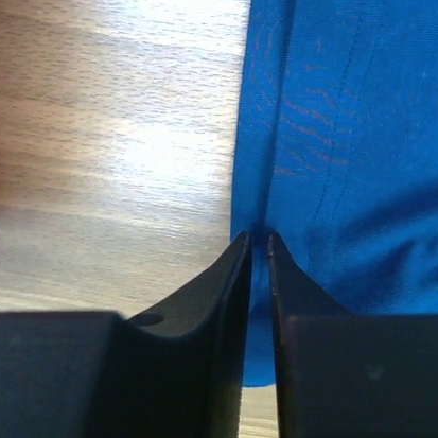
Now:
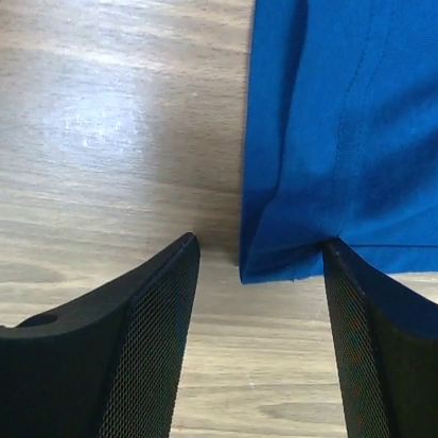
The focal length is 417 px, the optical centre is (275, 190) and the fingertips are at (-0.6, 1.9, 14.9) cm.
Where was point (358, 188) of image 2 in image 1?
[328, 293]
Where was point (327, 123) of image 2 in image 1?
[299, 238]
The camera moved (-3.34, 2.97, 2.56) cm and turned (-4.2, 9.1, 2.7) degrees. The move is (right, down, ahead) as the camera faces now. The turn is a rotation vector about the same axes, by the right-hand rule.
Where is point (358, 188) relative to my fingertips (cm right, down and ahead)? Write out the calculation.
Same point in image 1: (328, 293)
Lens distortion: small
Without the rotation = (328, 293) rotated by (4.2, -9.1, -2.7) degrees = (265, 259)
Parallax in x = 265 - 358 = -93 px
Pixels from centre = 265 - 275 = -10 px
Depth = (focal length * move right - pixels from centre * move ahead) / parallax = (417 * (-3.34) - (-10) * 2.56) / (-93) = (-1392.78 - (-25.6)) / (-93) = -1367.18 / (-93) = 14.7 cm
Right of the camera = (x - centre x) * depth / focal length = (358 - 275) * 14.7 / 417 = 2.9 cm
Down from the camera = (y - centre y) * depth / focal length = (188 - 190) * 14.7 / 417 = -0.1 cm
From the fingertips = (right, down, depth) - fingertips = (2.9, -0.1, 14.7) - (-0.6, 1.9, 14.9) = (3.5, -2.0, -0.2) cm
Between the fingers? maybe
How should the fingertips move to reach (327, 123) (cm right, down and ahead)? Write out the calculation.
Same point in image 1: (299, 238)
Lens distortion: small
Without the rotation = (299, 238) rotated by (4.2, -9.1, -2.7) degrees = (234, 208)
Parallax in x = 234 - 327 = -93 px
Pixels from centre = 234 - 275 = -41 px
Depth = (focal length * move right - pixels from centre * move ahead) / parallax = (417 * (-3.34) - (-41) * 2.56) / (-93) = (-1392.78 - (-104.96)) / (-93) = -1287.82 / (-93) = 13.8 cm
Right of the camera = (x - centre x) * depth / focal length = (327 - 275) * 13.8 / 417 = 1.7 cm
Down from the camera = (y - centre y) * depth / focal length = (123 - 190) * 13.8 / 417 = -2.2 cm
From the fingertips = (right, down, depth) - fingertips = (1.7, -2.2, 13.8) - (-0.6, 1.9, 14.9) = (2.3, -4.1, -1.1) cm
Between the fingers? no
